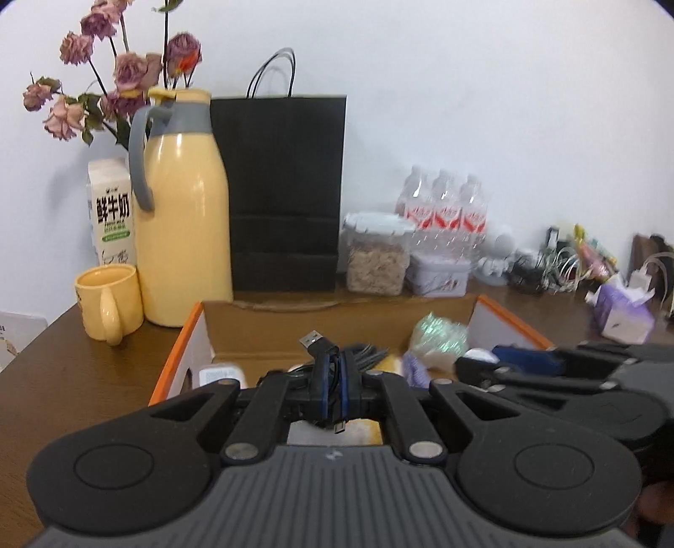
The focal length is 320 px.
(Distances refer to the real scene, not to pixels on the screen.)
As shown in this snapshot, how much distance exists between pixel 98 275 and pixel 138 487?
43.9 cm

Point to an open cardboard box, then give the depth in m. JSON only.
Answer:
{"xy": [337, 314], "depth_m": 0.334}

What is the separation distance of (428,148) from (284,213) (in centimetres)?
33.0

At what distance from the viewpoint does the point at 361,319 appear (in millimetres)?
342

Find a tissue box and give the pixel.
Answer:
(624,310)

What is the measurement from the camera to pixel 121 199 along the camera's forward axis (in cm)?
40.7

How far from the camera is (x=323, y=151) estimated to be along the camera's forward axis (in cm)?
46.3

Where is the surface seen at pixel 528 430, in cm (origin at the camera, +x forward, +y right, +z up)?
(5.9, 4.6, -3.5)

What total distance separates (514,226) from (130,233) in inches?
31.68

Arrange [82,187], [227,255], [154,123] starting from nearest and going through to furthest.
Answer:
[154,123]
[227,255]
[82,187]

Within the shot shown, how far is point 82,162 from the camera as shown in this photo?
500 mm

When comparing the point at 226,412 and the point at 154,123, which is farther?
the point at 154,123

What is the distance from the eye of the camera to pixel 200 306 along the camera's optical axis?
0.29 metres

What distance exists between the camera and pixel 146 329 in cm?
37.0

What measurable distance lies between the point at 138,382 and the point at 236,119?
0.41 m

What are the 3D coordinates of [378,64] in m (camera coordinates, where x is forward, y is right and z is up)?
(0.514, 0.088, 0.431)

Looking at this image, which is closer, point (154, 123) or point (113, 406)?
point (113, 406)

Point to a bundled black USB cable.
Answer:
(323, 347)

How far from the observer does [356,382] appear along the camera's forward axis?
10.4cm

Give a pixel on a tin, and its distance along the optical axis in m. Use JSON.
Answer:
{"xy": [440, 274], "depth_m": 0.535}

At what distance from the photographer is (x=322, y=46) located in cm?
49.1

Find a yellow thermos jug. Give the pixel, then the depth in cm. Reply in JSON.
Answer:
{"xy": [181, 211], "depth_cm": 34.4}
